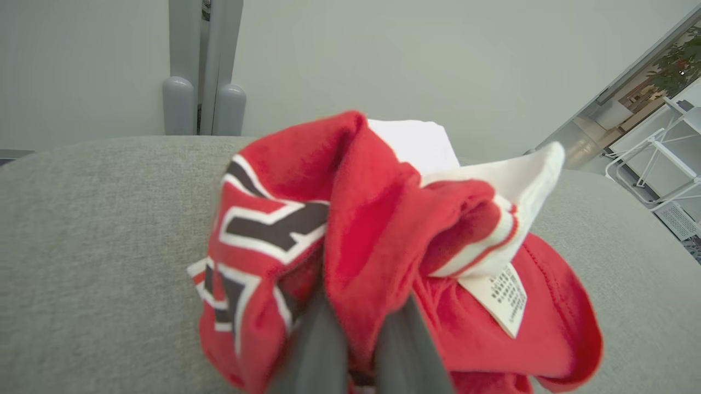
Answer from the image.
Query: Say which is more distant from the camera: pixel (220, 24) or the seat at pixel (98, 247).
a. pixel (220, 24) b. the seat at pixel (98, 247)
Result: a
